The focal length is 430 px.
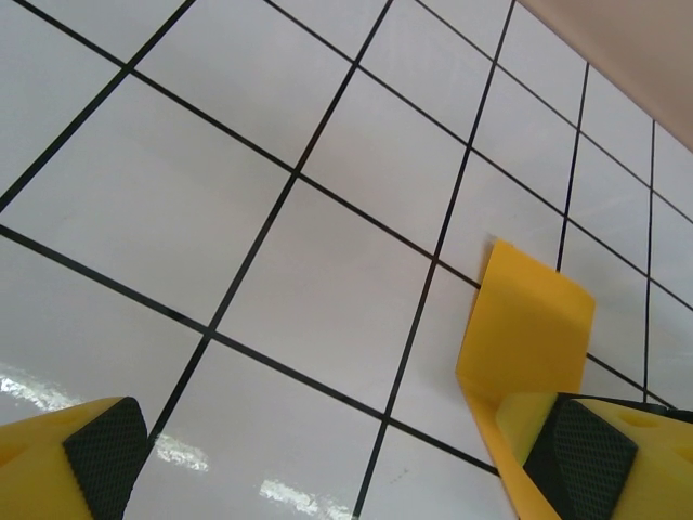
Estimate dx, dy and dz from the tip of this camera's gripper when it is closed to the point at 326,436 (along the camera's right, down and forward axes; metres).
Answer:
(-0.010, 0.049, 0.111)

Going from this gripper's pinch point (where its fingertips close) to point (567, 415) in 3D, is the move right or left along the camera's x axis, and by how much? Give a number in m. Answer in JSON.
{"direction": "right", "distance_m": 0.046}

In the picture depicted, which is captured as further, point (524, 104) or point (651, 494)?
point (524, 104)

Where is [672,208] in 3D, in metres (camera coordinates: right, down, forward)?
(0.319, -0.052, 0.411)

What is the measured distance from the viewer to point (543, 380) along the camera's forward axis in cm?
27.4

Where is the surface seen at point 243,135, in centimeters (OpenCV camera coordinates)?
(-5.6, -6.9, 23.4)

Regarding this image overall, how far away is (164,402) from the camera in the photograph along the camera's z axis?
18.0 cm

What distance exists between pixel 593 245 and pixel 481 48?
0.608ft

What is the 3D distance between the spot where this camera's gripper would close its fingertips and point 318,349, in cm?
12.4

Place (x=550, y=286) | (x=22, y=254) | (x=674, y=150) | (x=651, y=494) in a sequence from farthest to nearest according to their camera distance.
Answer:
(x=674, y=150) → (x=550, y=286) → (x=22, y=254) → (x=651, y=494)

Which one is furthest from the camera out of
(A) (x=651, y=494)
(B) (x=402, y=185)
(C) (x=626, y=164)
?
(C) (x=626, y=164)

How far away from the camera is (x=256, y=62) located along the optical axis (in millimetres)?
252

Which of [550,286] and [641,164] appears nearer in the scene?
[550,286]

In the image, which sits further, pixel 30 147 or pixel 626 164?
pixel 626 164

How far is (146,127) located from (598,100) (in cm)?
40.7

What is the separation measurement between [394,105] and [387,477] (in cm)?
22.8

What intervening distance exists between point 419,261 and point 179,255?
13.7 centimetres

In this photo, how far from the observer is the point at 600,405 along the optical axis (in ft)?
0.273

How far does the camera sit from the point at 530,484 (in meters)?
0.246

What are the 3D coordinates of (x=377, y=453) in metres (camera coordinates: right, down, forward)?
(0.016, 0.095, 0.213)

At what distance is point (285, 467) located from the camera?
0.193 meters

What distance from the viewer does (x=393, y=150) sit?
0.912ft

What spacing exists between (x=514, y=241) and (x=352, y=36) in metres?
0.182

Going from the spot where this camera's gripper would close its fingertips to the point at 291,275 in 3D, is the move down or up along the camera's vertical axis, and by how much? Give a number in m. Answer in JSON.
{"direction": "up", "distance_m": 0.027}

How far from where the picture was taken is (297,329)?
215 millimetres

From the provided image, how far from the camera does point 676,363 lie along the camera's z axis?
34.0 cm

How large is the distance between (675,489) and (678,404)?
345 mm
